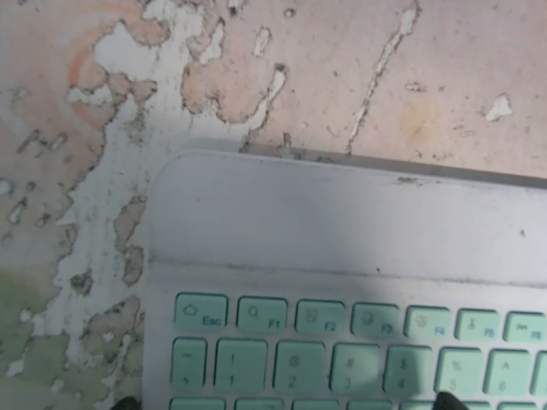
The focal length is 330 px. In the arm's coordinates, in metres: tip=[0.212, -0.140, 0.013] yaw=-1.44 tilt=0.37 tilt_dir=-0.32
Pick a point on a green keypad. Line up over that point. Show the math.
Green keypad: at (373, 324)
Going straight down, the gripper lands at: (290, 389)
Gap right in the picture ≈ 0.023 m
Gap up in the picture ≈ 0.017 m
Picture right, in the arm's axes = (cos(yaw), sin(yaw)) = (cos(-1.44), sin(-1.44)) = (0.130, -0.991)
Picture up, in the arm's axes = (-sin(yaw), cos(yaw)) = (0.991, 0.130)
Move = gap right × picture right + gap up × picture up = 0.023 × (0.130, -0.991) + 0.017 × (0.991, 0.130) = (0.020, -0.021) m
Goal = tip + move = (0.212, -0.140) + (0.020, -0.021) = (0.232, -0.161) m
Length of the move = √(0.020² + (-0.021)²) = 0.029 m
Lined up before moving (within 0.02 m)? 0.029 ≥ 0.02, so no
